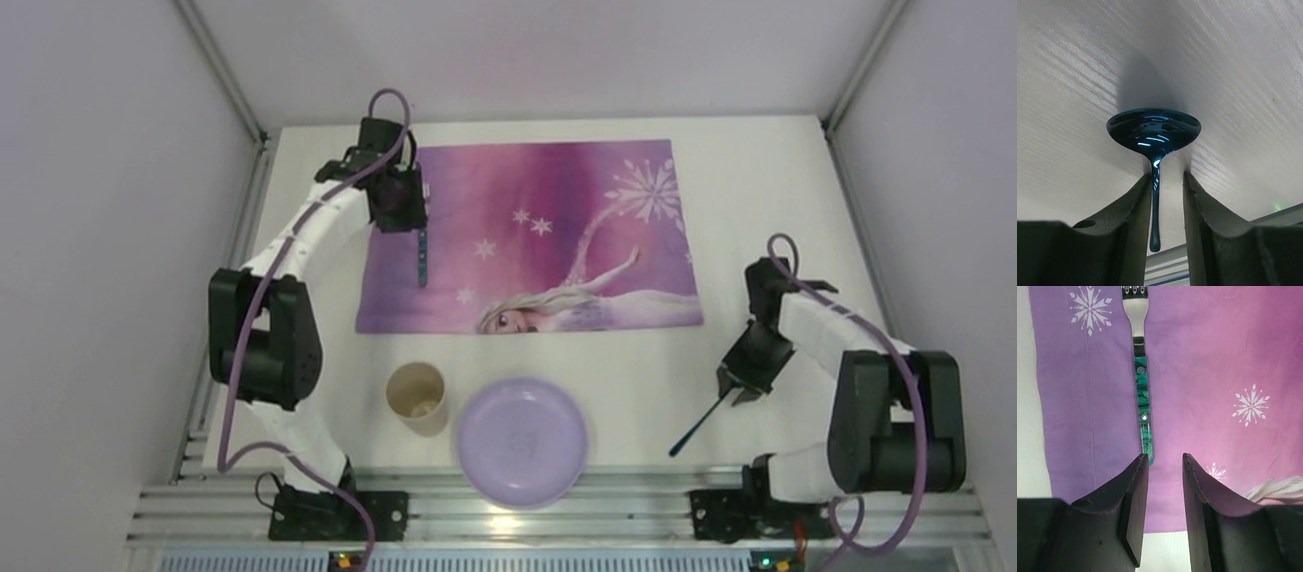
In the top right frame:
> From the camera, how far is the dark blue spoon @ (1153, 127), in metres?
0.100 metres
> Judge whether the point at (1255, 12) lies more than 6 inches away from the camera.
no
